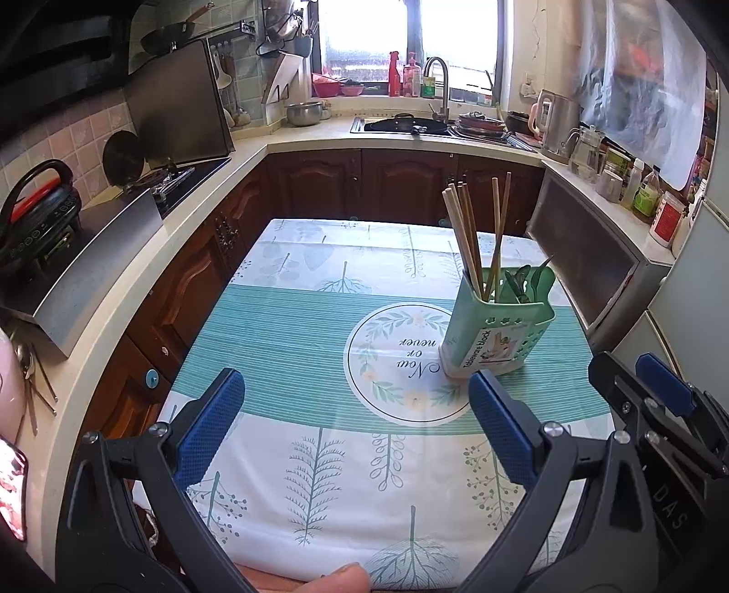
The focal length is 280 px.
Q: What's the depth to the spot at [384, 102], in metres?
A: 1.217 m
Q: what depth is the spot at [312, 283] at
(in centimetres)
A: 48.8 cm
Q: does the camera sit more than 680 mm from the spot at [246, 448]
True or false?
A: false
